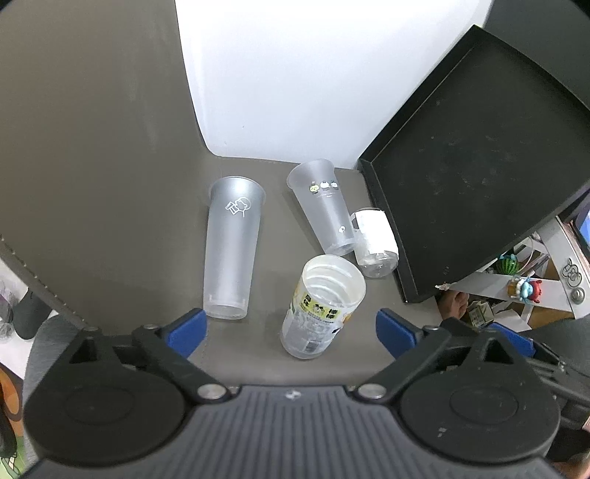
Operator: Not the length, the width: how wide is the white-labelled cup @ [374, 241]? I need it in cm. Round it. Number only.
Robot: 7
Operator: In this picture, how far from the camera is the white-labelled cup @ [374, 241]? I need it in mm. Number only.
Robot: 409
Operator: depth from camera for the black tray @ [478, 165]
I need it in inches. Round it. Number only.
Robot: 14
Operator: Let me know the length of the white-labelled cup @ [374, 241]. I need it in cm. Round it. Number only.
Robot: 12
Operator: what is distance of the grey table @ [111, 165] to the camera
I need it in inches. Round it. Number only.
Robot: 7
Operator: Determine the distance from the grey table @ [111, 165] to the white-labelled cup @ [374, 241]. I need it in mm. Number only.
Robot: 362
